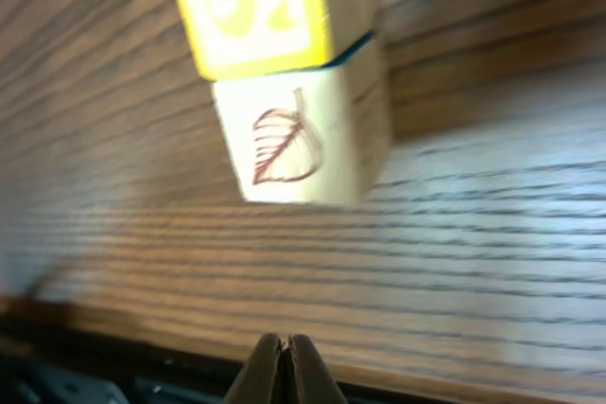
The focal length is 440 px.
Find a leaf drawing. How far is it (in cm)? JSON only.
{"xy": [288, 142], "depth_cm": 9.5}
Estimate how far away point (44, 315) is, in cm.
28.1
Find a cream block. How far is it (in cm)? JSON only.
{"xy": [306, 116], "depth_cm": 9.0}
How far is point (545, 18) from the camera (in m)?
0.091
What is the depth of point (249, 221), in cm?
15.9
